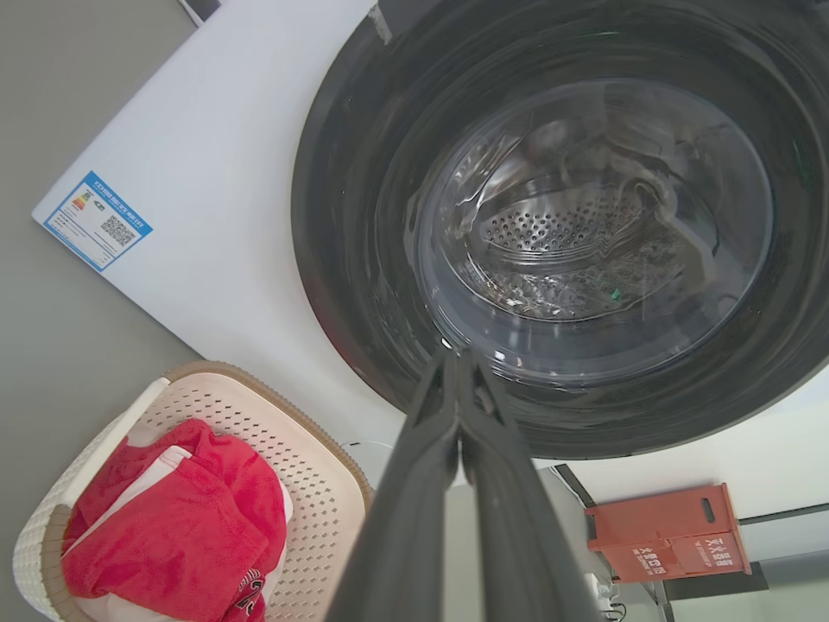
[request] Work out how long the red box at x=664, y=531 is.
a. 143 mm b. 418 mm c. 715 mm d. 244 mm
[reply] b.
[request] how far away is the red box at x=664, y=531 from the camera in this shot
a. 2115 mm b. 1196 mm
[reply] b.
